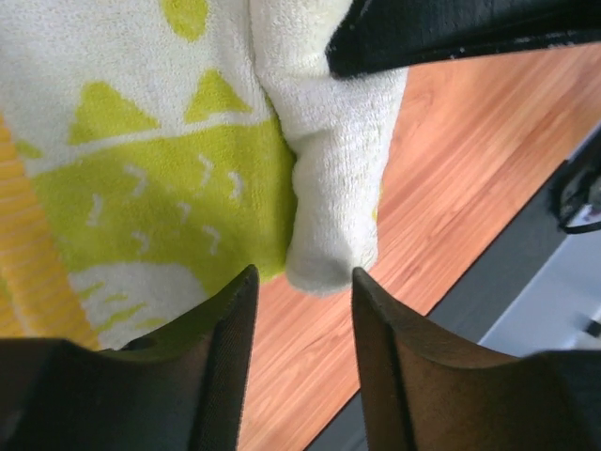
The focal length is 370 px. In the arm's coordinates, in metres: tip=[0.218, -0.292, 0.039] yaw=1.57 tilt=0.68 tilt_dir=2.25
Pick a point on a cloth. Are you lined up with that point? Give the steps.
Cloth: at (157, 115)
Spot straight below the gripper: (272, 250)
Offset right in the picture ≈ -0.041 m
Offset up in the picture ≈ 0.064 m
Picture right, in the arm's axes = (cos(yaw), sin(yaw)) = (cos(1.57), sin(1.57)) = (0.001, 1.000)
Picture up, in the arm's axes = (-sin(yaw), cos(yaw)) = (-1.000, 0.001)
Move = offset right * picture right + offset up * picture up = -0.041 * (0.001, 1.000) + 0.064 * (-1.000, 0.001) = (-0.064, -0.041) m
New position = tip + move = (0.218, -0.292) + (-0.064, -0.041) = (0.154, -0.333) m
Length of the move = sqrt((-0.064)^2 + (-0.041)^2) = 0.076 m
Lined up (within 0.02 m)? 0.076 >= 0.02, so no
